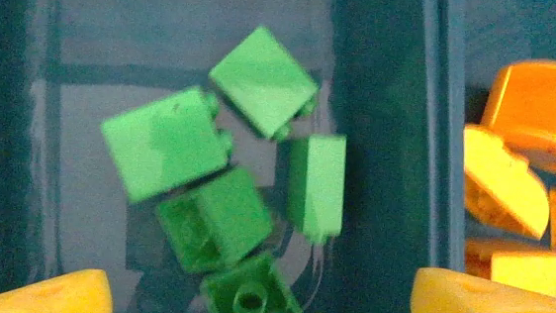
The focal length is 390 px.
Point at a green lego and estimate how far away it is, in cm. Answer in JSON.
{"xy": [259, 76], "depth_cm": 16.2}
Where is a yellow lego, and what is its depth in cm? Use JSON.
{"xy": [506, 195], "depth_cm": 15.8}
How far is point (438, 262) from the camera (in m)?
0.12
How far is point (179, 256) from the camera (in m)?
0.16
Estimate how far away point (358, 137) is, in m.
0.17
